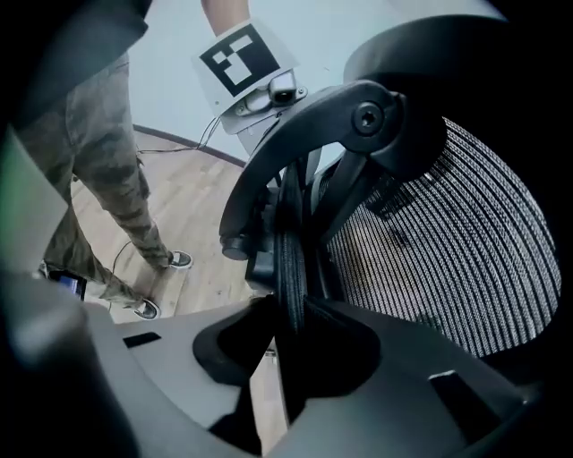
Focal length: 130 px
Of the point at (x=187, y=186) and the point at (x=192, y=299), the more remote from the camera is the point at (x=187, y=186).
The photo places the point at (x=207, y=241) at a depth of 34.7 inches.
The point at (x=178, y=259) sits 26.7 inches from the camera.
Between the point at (x=183, y=205) and the point at (x=174, y=267), the one closer to the camera is the point at (x=174, y=267).
From where the picture was taken, the point at (x=250, y=114) is about 5.2 inches away.
Going straight from the point at (x=178, y=259) to the point at (x=207, y=241) covers 9.4 inches.
